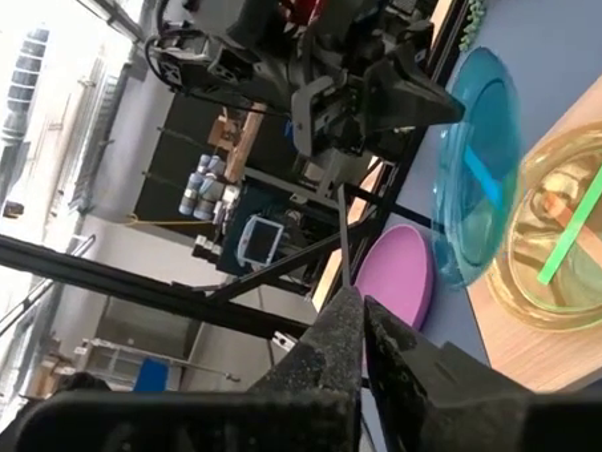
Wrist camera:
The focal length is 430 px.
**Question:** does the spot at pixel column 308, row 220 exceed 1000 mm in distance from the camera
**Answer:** yes

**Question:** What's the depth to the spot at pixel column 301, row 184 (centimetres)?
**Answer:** around 296.3 cm

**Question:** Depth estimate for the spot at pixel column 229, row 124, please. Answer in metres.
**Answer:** around 3.048 m

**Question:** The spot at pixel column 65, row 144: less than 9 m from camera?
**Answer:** yes

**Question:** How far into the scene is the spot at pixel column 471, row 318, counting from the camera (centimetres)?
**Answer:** around 44.0 cm

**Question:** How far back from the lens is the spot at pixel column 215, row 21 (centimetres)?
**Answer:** around 34.2 cm

